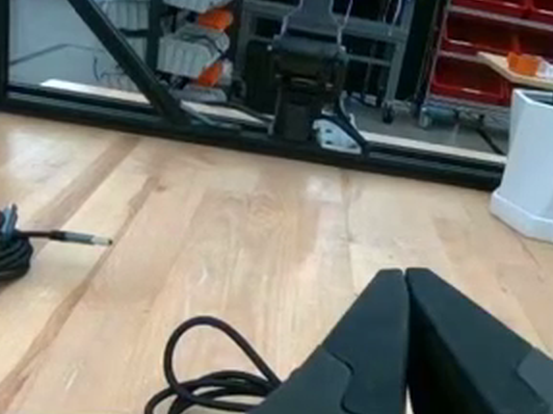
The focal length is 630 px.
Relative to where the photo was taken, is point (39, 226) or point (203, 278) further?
point (39, 226)

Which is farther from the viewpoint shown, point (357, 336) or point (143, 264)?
point (143, 264)

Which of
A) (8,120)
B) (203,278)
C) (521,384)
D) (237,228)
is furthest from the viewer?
(8,120)

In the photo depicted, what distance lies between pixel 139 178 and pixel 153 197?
0.159 ft

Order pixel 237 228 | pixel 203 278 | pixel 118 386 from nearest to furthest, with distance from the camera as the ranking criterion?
pixel 118 386 → pixel 203 278 → pixel 237 228

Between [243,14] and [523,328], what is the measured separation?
3.486 metres

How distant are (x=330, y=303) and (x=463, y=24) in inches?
152.95

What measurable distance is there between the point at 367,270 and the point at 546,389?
45.4 cm

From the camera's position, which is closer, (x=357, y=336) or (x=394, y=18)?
(x=357, y=336)

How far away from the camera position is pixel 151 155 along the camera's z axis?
0.686m

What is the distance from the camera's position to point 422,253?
0.557 metres

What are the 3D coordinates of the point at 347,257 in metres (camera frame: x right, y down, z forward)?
(0.062, 0.042, 0.529)

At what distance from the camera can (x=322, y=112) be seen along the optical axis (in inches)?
30.17

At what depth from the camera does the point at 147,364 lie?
37.0 cm

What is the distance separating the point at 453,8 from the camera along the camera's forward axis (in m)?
3.824

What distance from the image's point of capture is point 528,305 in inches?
19.51

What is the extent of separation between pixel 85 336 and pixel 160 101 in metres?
0.401

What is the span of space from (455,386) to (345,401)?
1.7 cm

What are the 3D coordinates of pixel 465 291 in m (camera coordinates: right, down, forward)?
(0.156, 0.070, 0.502)

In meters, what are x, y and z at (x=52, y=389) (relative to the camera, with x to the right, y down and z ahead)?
(-0.115, 0.095, 0.341)

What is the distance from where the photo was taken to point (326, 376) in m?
0.067

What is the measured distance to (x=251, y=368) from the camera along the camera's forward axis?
37.7 centimetres

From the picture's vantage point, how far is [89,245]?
0.485 meters
